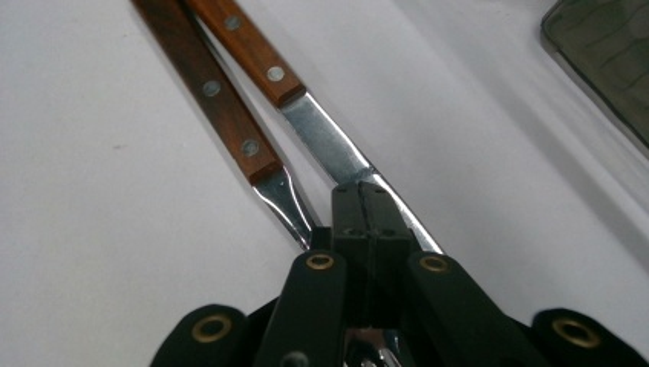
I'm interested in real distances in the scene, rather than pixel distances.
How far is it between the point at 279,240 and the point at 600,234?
0.107 metres

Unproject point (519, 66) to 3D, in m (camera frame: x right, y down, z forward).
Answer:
(0.075, -0.045, 0.127)

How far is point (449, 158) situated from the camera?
117 millimetres

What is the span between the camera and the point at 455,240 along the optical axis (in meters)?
0.110

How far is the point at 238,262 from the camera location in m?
0.108

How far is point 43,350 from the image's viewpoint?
0.332 ft

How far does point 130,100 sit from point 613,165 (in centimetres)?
17.7

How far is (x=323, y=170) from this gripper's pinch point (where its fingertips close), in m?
0.015

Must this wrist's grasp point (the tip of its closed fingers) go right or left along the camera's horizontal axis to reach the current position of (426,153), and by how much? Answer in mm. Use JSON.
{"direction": "right", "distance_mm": 27}

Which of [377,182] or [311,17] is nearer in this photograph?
[377,182]

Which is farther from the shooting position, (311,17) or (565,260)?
(311,17)

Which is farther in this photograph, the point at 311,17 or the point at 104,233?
the point at 311,17

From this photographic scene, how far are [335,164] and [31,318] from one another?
0.108 m

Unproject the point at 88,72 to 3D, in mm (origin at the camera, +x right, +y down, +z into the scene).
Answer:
(-91, -43, 128)

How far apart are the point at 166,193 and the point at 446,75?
0.111 m

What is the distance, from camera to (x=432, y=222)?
111mm

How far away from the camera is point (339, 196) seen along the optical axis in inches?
3.46

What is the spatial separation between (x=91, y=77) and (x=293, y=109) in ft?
0.263

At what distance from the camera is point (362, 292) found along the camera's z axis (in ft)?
0.239

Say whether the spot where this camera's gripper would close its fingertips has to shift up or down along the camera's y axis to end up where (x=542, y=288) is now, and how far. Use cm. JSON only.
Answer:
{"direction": "down", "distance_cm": 2.7}

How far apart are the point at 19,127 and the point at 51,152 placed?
0.017 metres

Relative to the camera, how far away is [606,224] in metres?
0.112

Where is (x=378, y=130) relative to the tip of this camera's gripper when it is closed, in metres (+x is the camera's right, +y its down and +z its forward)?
(0.011, -0.026, 0.008)

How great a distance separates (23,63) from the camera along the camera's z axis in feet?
0.423

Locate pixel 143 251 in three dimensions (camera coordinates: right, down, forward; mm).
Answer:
(-60, 22, 109)
